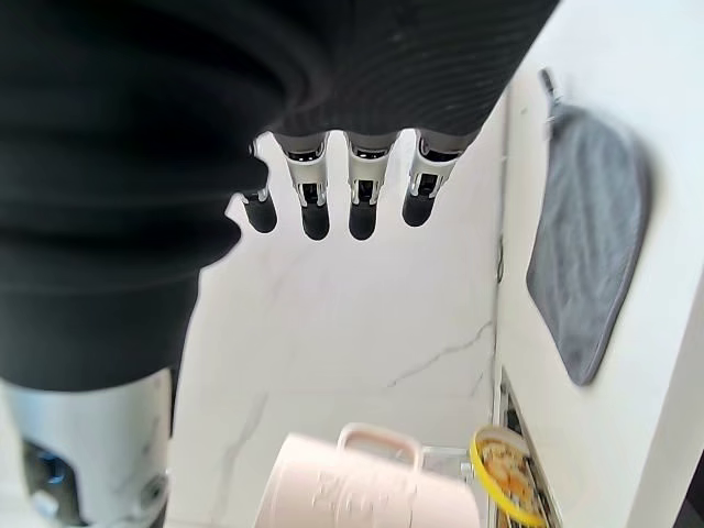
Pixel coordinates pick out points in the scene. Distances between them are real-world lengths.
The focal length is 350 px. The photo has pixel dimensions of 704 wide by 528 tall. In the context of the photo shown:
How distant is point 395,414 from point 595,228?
790 mm

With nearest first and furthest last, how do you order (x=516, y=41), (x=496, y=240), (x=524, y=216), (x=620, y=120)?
(x=516, y=41) < (x=620, y=120) < (x=524, y=216) < (x=496, y=240)

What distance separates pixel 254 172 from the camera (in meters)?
0.06

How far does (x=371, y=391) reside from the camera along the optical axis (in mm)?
974

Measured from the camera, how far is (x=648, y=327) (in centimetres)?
26.5

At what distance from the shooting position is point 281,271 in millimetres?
871

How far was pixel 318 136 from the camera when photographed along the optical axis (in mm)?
112

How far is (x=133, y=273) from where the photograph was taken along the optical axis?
0.05m

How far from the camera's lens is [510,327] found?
2.279 ft

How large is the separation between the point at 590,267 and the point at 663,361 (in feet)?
0.40

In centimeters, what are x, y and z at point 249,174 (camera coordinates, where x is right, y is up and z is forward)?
(-1.6, 2.0, 6.2)

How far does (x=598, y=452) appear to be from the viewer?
34.9cm

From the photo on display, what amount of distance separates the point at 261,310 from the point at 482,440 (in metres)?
0.59

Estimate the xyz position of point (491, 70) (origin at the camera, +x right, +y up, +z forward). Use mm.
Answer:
(30, 42, 69)

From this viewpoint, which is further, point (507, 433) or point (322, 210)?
point (507, 433)

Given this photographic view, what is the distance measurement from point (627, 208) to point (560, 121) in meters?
0.17

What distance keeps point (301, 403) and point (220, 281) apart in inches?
16.90

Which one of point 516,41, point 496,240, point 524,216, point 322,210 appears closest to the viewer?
point 516,41

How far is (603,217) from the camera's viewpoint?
0.32 meters

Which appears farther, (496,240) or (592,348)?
(496,240)

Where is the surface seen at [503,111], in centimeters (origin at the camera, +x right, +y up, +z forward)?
(30.2, 31.9, 64.4)

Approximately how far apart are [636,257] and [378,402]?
0.80m

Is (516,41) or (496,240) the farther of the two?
(496,240)
